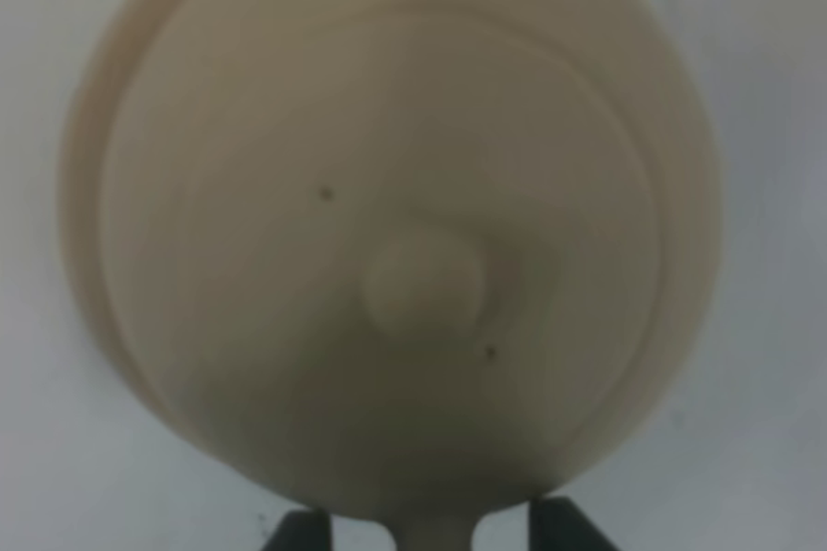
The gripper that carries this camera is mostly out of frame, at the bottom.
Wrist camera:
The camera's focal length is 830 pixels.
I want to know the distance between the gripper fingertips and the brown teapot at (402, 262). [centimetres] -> approx. 4 centimeters
